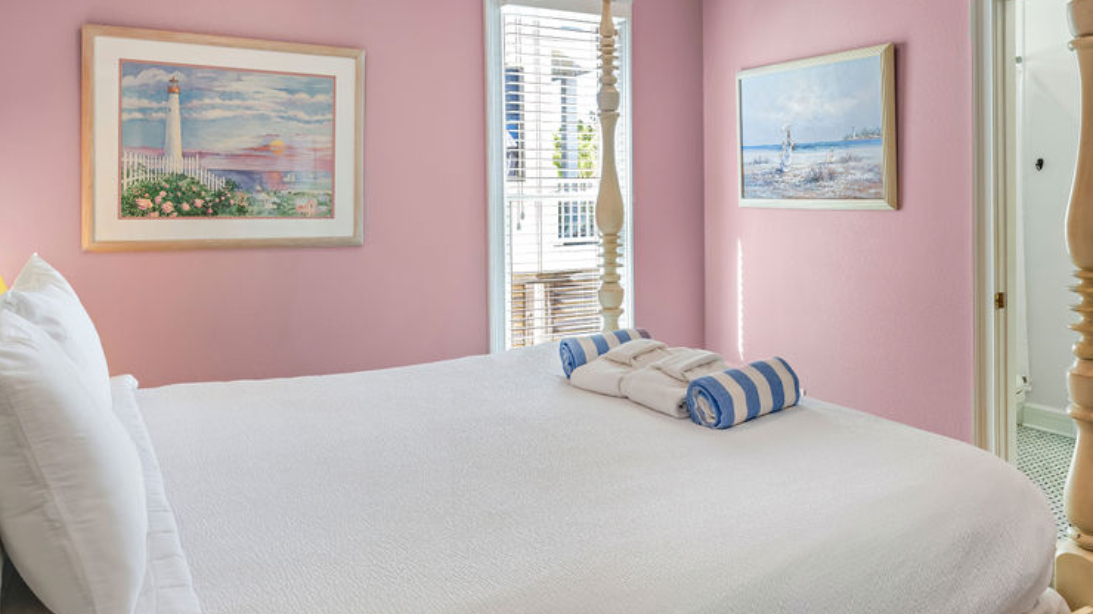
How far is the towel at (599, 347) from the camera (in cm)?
237.7
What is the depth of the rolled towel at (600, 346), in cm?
237.7
